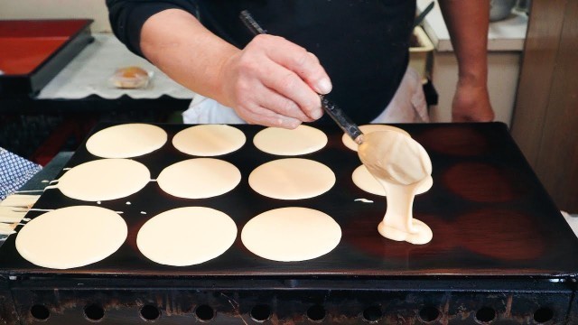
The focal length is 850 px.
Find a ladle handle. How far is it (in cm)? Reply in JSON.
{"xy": [325, 102], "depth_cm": 95.0}
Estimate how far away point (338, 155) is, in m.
1.095
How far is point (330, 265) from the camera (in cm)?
87.5
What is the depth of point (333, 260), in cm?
88.4
